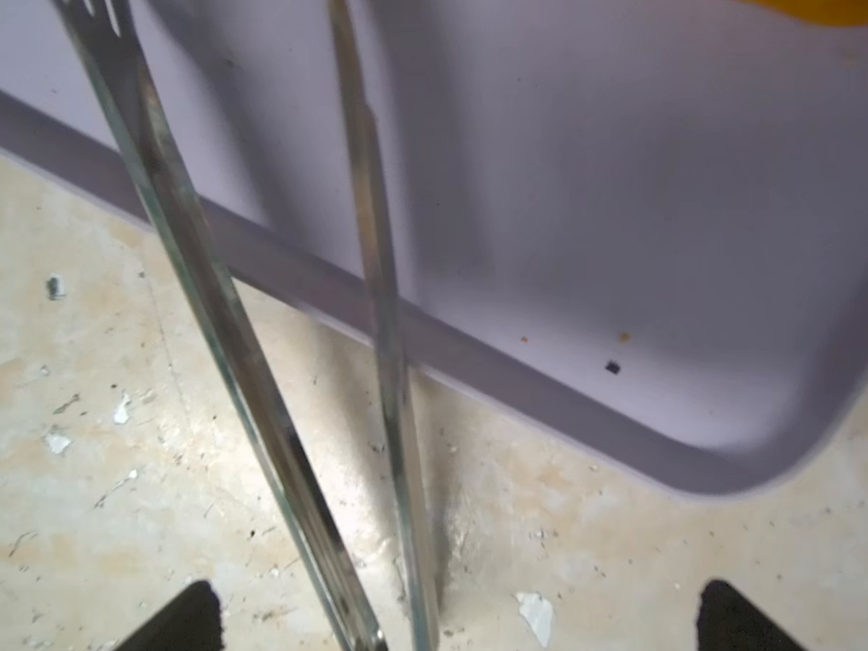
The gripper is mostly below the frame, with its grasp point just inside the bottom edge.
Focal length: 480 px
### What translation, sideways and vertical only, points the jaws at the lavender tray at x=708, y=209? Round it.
right: 7 centimetres, then up: 6 centimetres

